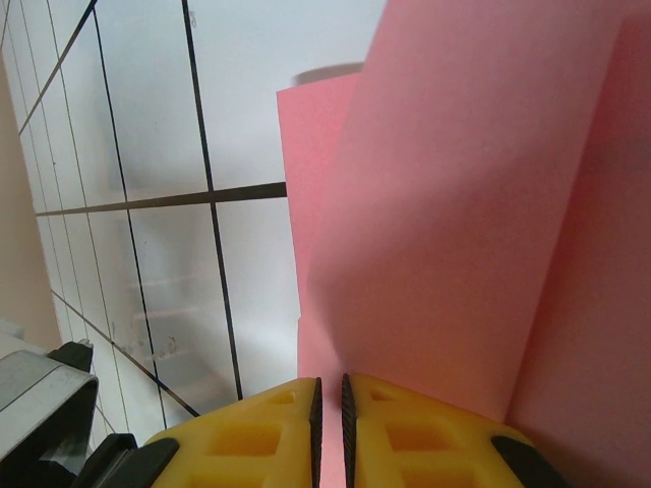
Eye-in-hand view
[INFO] point (392,287) depth value: 7.9 cm
[INFO] point (274,258) depth value: 11.5 cm
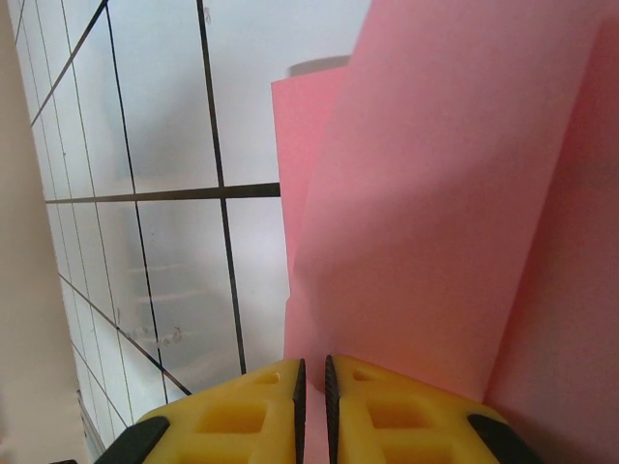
[INFO] point (387,219) depth value: 7.5 cm
[INFO] point (536,134) depth value: 5.4 cm
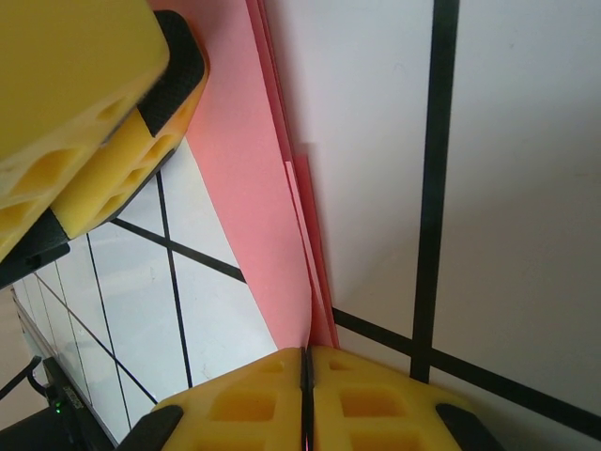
[INFO] point (77,300) depth value: 26.9 cm
[INFO] point (457,335) depth value: 6.6 cm
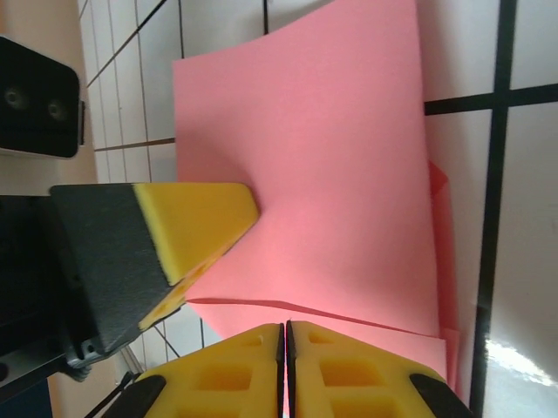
[INFO] point (343,54) depth value: 11.3 cm
[INFO] point (461,296) depth value: 9.8 cm
